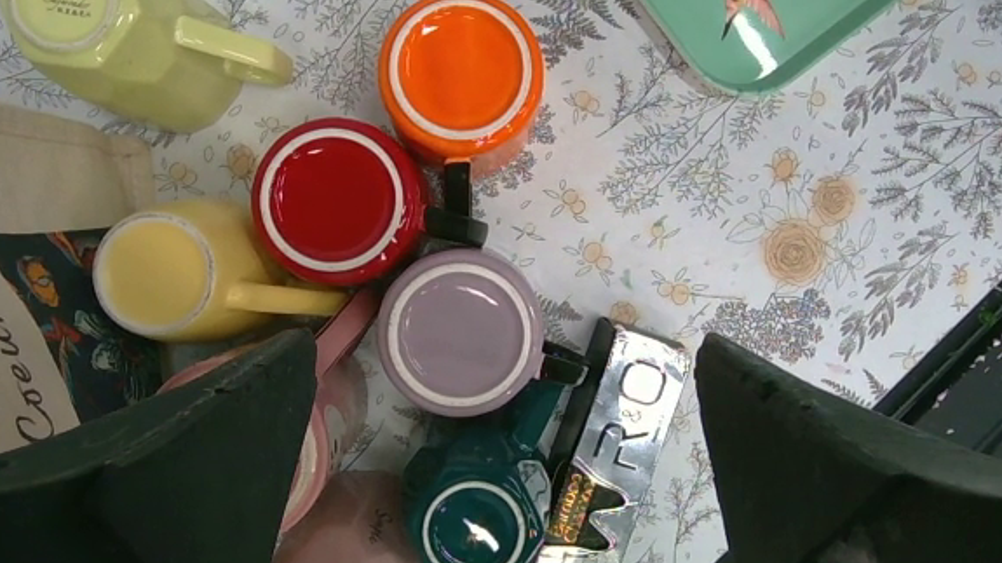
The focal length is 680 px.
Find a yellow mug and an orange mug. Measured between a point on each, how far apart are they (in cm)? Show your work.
Yellow mug: at (183, 272), depth ~ 30.9 cm
Orange mug: at (462, 75), depth ~ 33.5 cm
Difference across the image ~ 15.9 cm
Depth difference = 33.5 - 30.9 = 2.6 cm
Total distance = sqrt(difference across the image**2 + depth difference**2) = sqrt(15.9**2 + 2.6**2) = 16.1 cm
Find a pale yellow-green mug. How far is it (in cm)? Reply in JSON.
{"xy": [98, 16], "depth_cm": 30.0}
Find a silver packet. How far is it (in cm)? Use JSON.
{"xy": [605, 452], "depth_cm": 38.1}
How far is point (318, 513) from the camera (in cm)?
35.0
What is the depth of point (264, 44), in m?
0.36
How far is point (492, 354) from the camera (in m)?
0.33
